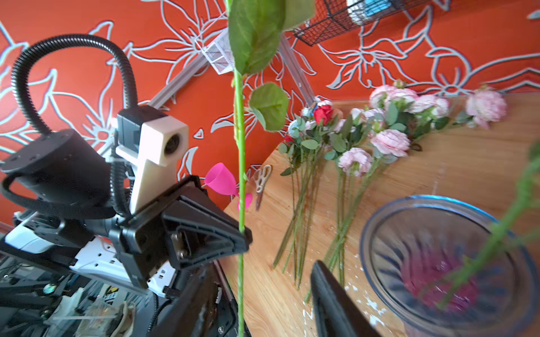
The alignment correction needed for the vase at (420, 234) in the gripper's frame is 15.1 cm right and 5.1 cm down.
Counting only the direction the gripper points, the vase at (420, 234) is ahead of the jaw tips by 7.5 cm.
